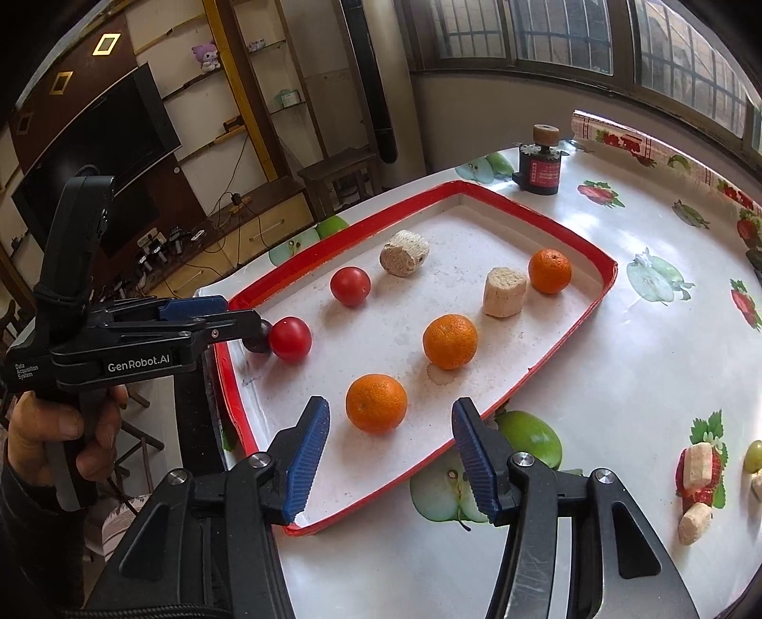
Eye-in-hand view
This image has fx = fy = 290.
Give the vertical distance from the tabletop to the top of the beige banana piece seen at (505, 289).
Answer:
around 3.3cm
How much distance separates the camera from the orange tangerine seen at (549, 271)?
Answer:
around 19.5cm
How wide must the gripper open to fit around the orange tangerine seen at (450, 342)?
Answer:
around 3.4cm
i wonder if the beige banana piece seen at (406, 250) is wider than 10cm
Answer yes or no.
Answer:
no
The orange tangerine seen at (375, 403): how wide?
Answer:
around 3.5cm
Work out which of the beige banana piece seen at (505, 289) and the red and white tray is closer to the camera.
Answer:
the beige banana piece
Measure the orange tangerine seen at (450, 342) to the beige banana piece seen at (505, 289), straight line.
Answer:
around 5.5cm
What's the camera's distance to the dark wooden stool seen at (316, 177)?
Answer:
around 129.2cm
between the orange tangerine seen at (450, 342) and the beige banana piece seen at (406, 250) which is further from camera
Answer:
the beige banana piece
